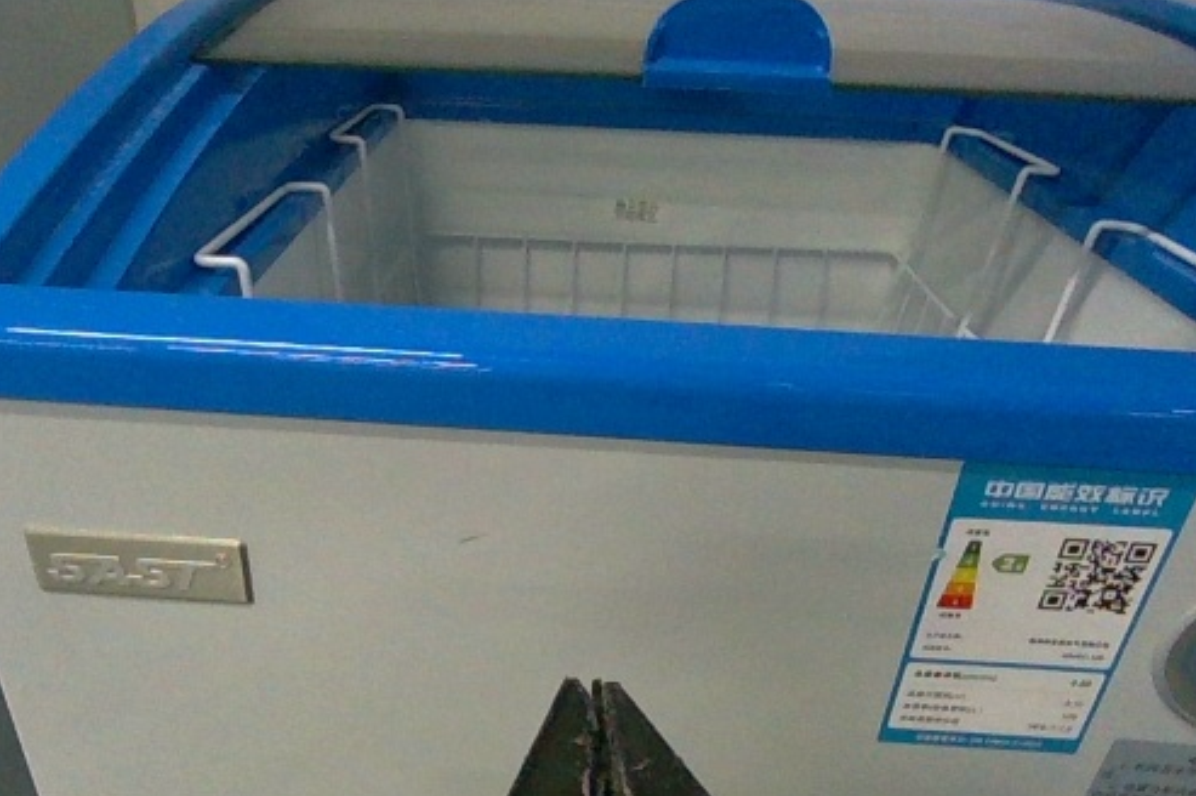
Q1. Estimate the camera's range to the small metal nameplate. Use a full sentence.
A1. Looking through the camera, the small metal nameplate is about 29.4 cm away.

